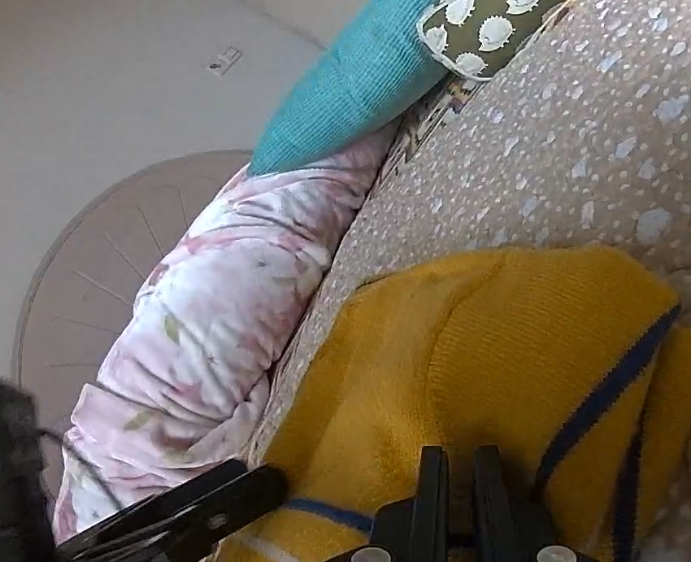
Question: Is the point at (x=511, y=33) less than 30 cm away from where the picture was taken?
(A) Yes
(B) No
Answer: B

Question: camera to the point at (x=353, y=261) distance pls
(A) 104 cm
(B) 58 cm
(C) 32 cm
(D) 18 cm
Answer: B

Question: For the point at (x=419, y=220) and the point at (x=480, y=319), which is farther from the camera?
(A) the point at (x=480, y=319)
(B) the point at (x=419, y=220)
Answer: B

